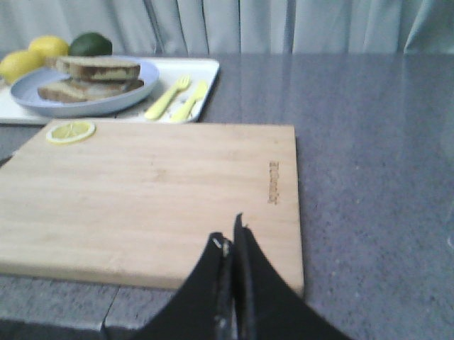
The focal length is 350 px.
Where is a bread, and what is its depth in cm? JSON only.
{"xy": [90, 69], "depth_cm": 49.6}
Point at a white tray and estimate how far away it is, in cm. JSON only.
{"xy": [201, 69], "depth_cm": 67.9}
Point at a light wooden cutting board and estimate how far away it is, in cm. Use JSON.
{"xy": [122, 205], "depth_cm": 32.8}
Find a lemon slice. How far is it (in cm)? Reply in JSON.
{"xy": [74, 131], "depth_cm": 44.8}
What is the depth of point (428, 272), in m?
0.274
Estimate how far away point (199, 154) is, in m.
0.397
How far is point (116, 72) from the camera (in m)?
0.510
